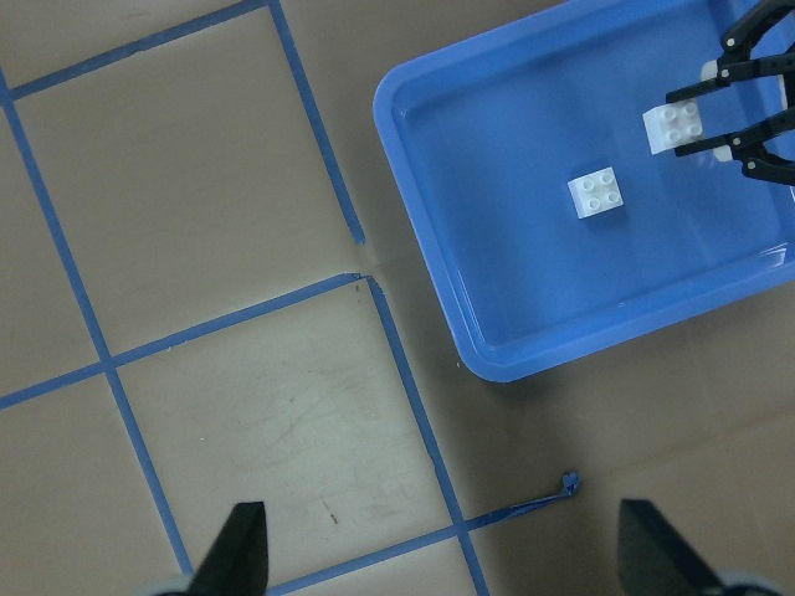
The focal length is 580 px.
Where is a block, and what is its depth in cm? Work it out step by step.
Position in the image: (594, 191)
Edge pixels: (572, 200), (617, 185)
Size in the image = sqrt((617 - 572)^2 + (200 - 185)^2) = 47 px
Actual size ≈ 3.7 cm
Distance = focal length * actual size / size in the image = 580 * 3.7 / 47 = 45.7 cm
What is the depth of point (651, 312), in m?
0.46
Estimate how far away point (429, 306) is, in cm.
49.3
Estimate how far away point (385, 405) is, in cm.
49.9
